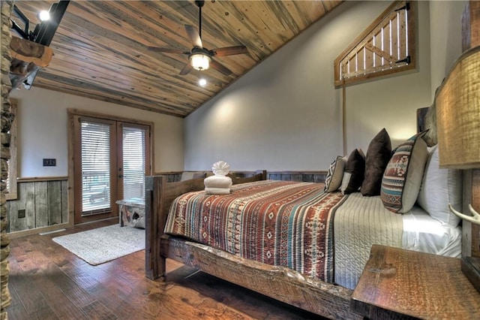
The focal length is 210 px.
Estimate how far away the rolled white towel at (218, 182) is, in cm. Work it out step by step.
Edge pixels: (203, 181), (232, 182)
Actual size ≈ 25.0 cm
Size in the image = √((232 − 203)² + (182 − 181)²) = 29 px
Depth = focal length × actual size / size in the image = 210 × 25.0 / 29 = 181.0 cm
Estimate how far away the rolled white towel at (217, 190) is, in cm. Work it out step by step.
Edge pixels: (204, 191), (230, 191)
Actual size ≈ 22.7 cm
Size in the image = 230 − 204 = 26 px
Depth = focal length × actual size / size in the image = 210 × 22.7 / 26 = 183.3 cm
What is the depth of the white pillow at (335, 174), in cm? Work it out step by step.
Edge pixels: (339, 156), (330, 192)
Actual size ≈ 34.9 cm
Size in the image = √((339 − 330)² + (192 − 156)²) = 37 px
Depth = focal length × actual size / size in the image = 210 × 34.9 / 37 = 198.1 cm
